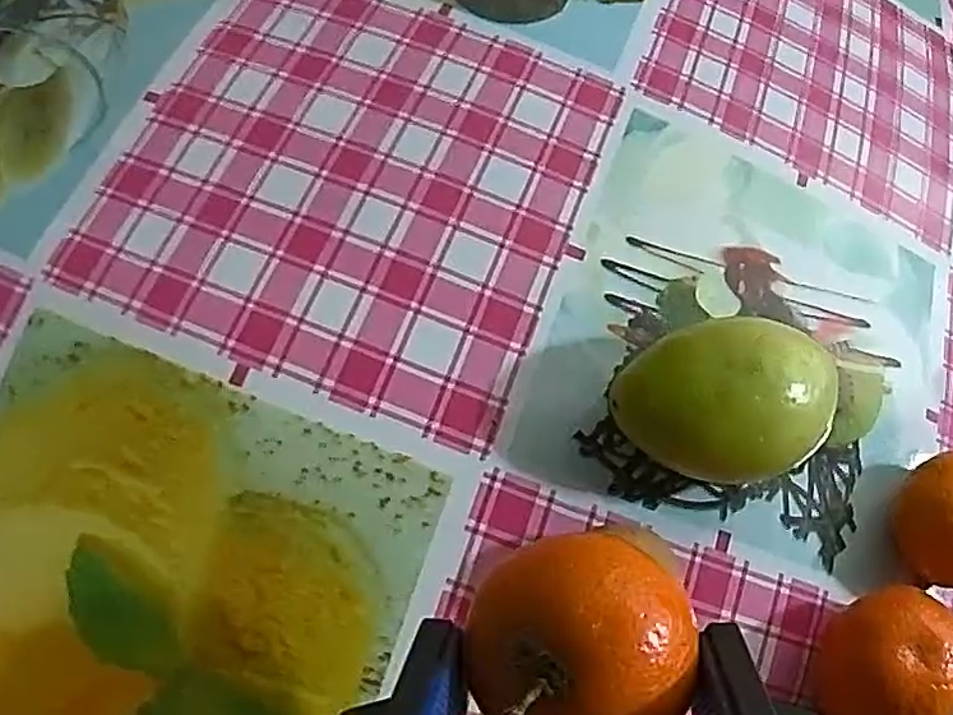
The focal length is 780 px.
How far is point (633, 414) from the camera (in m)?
0.173
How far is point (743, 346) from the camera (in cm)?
17.1
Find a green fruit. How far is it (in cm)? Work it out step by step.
Position in the image: (730, 402)
Endpoints: (723, 318), (723, 484)
Span in the image = 484 − 318 = 166 px
True span ≈ 3.8 cm
Distance = focal length × true span ÷ span in the image = 780 × 3.8 ÷ 166 = 17.9 cm
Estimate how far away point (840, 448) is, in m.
0.212
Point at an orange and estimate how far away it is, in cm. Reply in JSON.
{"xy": [892, 667], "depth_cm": 16.4}
